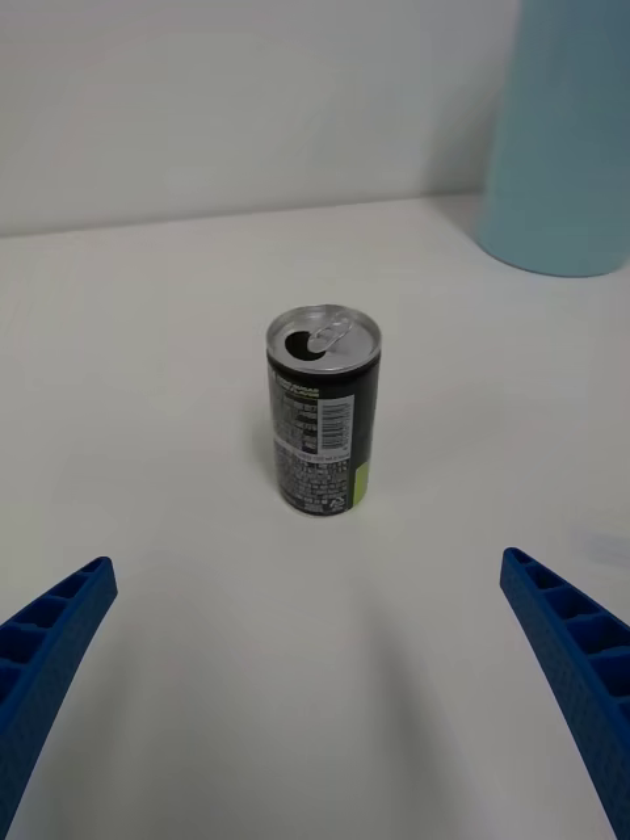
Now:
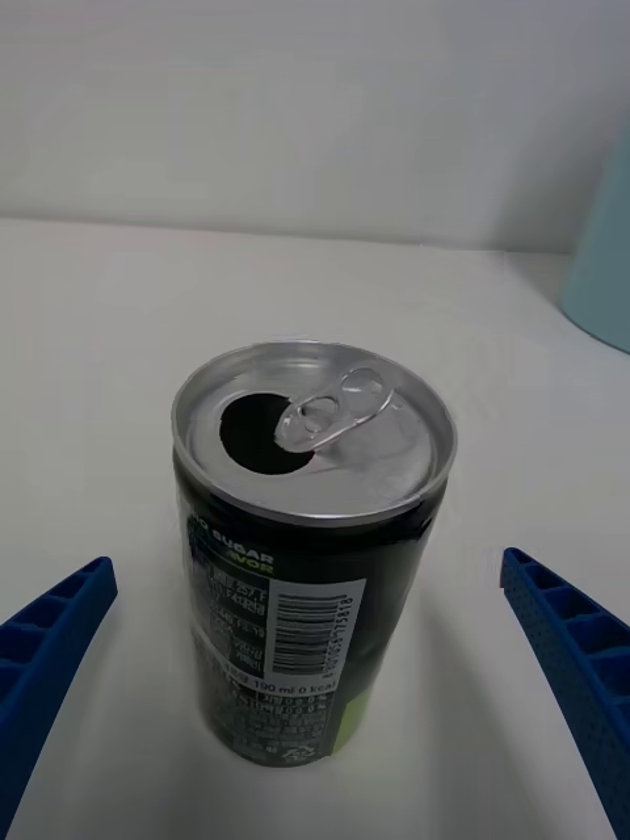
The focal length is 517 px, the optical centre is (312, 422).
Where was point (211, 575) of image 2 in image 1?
[292, 406]
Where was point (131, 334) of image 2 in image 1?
[168, 311]
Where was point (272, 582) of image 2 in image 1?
[318, 401]
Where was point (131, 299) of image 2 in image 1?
[158, 286]
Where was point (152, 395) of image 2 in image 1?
[199, 351]
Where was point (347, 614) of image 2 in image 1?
[348, 413]
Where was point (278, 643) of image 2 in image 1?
[323, 432]
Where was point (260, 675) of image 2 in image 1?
[316, 452]
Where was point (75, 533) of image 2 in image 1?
[185, 435]
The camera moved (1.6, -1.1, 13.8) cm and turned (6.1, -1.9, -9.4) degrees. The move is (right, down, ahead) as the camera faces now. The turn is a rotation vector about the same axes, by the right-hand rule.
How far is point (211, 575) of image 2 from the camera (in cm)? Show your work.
In image 1: (292, 406)
Lens distortion: small
With the camera's turn undone = (292, 406) rotated by (-6.1, 1.9, 9.4) degrees = (307, 459)
Shift in y = 459 - 575 = -116 px
Pixels from centre = 459 - 422 = 37 px
Depth = (focal length * move down - pixels from centre * move ahead) / shift = (517 * (-1.1) - 37 * 13.8) / (-116) = (-568.7 - 510.6) / (-116) = -1079.3 / (-116) = 9.3 cm
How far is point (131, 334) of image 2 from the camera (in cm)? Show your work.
In image 1: (168, 311)
Lens distortion: small
With the camera's turn undone = (168, 311) rotated by (-6.1, 1.9, 9.4) degrees = (204, 348)
Shift in x = 204 - 131 = 73 px
Pixels from centre = 204 - 312 = -108 px
Depth = (focal length * move right - pixels from centre * move ahead) / shift = (517 * 1.6 - (-108) * 13.8) / 73 = (827.2 - (-1490.4)) / 73 = 2317.6 / 73 = 31.7 cm
